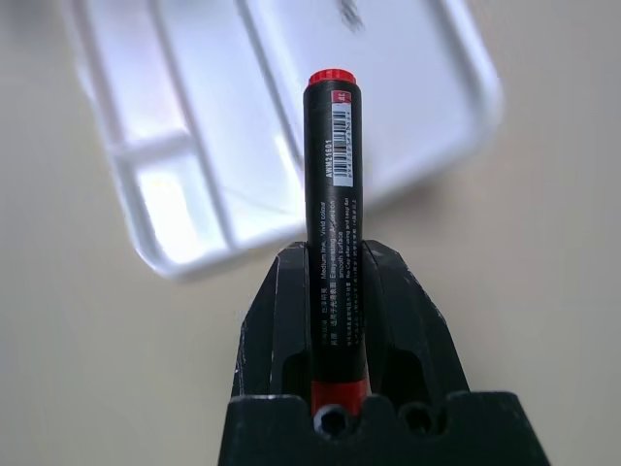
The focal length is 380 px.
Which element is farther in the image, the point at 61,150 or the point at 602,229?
the point at 602,229

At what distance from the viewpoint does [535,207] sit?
20.4 cm

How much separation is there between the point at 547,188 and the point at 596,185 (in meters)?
0.03

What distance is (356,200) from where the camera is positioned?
0.12 meters

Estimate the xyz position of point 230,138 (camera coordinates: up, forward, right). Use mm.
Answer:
(47, 189, -36)

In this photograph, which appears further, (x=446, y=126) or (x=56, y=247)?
(x=446, y=126)

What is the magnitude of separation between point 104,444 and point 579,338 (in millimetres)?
232

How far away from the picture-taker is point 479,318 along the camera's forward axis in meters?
0.19

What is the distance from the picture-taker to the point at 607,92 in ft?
0.73

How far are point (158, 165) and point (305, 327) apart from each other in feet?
0.43

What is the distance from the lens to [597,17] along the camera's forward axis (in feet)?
0.75

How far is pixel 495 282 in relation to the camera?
195 millimetres

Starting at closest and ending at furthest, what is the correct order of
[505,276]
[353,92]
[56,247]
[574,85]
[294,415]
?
1. [294,415]
2. [353,92]
3. [56,247]
4. [505,276]
5. [574,85]

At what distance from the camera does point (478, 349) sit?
18.8cm

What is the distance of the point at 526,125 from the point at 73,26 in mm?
247

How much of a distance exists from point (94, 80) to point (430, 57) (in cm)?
17.6

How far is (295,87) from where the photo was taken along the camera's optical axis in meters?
0.19

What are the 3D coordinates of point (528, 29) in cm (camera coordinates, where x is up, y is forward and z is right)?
(12.0, 22.2, 13.2)

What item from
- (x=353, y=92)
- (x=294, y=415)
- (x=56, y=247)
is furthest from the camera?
(x=56, y=247)

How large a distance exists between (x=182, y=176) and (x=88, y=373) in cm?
9.7

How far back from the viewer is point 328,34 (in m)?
0.18

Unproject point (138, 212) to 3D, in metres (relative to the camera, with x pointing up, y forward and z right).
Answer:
(0.010, 0.179, -0.078)
